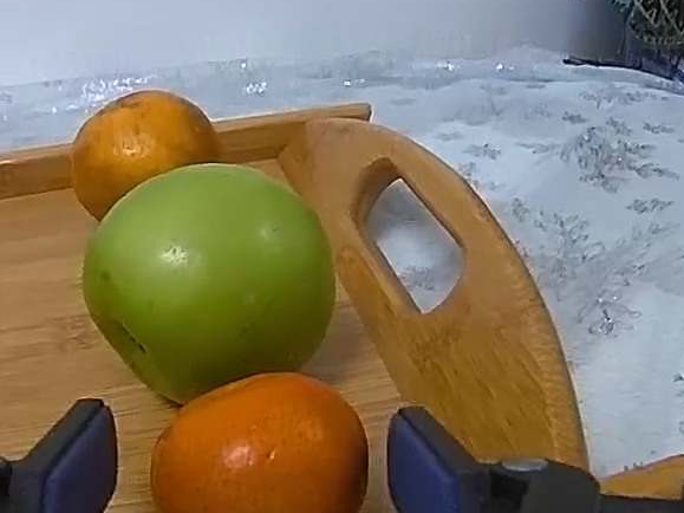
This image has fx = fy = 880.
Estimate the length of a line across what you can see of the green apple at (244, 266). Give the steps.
Actual size ≈ 5.8 cm
Endpoints: (90, 312), (328, 242)
Apparent size = √((328 − 90)² + (312 − 242)²) = 248 px
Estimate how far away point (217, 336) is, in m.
0.187
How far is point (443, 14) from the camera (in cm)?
72.5
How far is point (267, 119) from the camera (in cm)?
36.8
